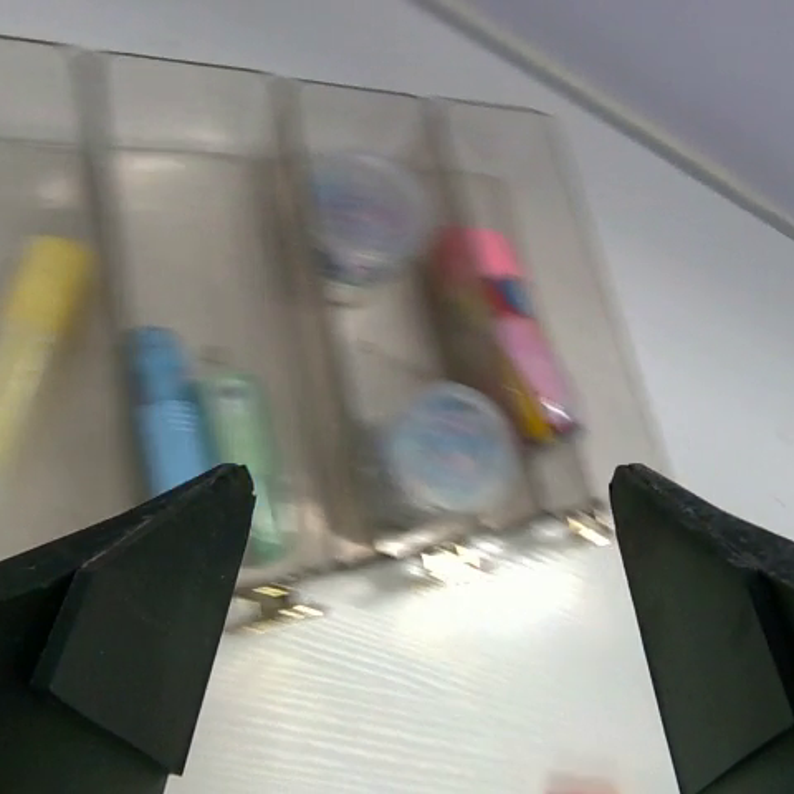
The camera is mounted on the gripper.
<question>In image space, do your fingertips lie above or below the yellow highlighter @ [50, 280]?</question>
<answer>below</answer>
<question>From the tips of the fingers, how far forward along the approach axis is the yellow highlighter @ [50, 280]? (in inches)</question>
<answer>5.3</answer>
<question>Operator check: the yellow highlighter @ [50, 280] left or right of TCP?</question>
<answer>left</answer>
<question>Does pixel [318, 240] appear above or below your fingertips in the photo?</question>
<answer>above</answer>
